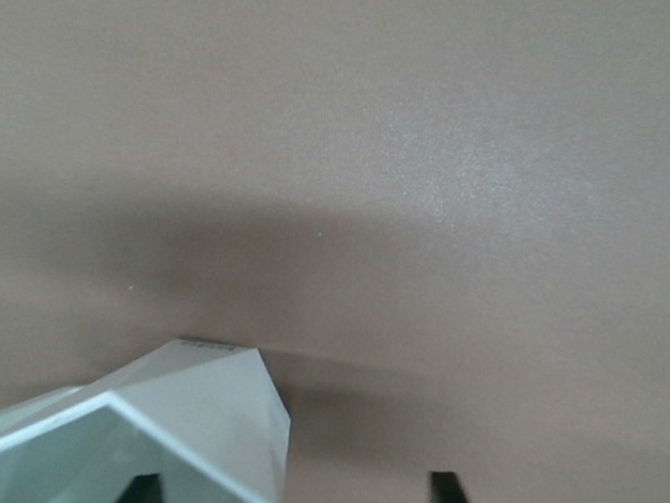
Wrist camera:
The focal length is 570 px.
* **Distance (the spot at pixel x=231, y=54, the cup at x=205, y=408):** 12.5 centimeters.
* **closest between the cup at x=205, y=408 and the spot at pixel x=190, y=155:** The cup at x=205, y=408.
* **measured distance the spot at pixel x=190, y=155 to the spot at pixel x=183, y=473:** 11.3 centimeters.
* **lens-to-spot at pixel x=137, y=102 distance:** 20.6 centimeters.
* **the spot at pixel x=424, y=340 depth value:** 20.8 centimeters.
* **3D dist the spot at pixel x=424, y=340 to the spot at pixel x=428, y=336:** 0.2 centimeters.
